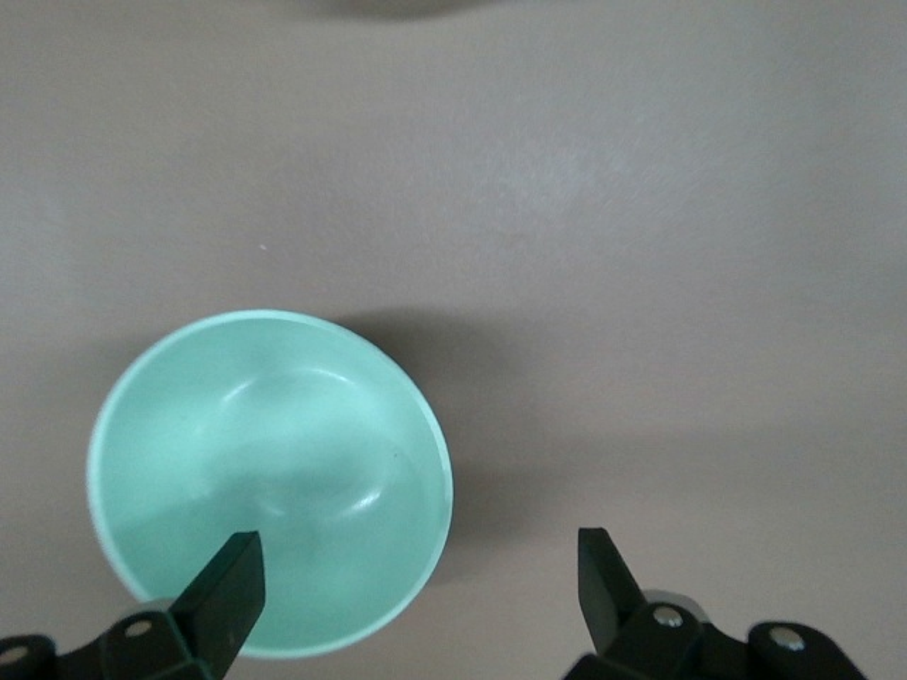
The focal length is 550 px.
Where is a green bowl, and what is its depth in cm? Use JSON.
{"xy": [265, 421], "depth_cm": 24.4}
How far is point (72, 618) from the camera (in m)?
0.258
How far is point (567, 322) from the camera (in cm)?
24.4
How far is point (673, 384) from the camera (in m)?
0.247
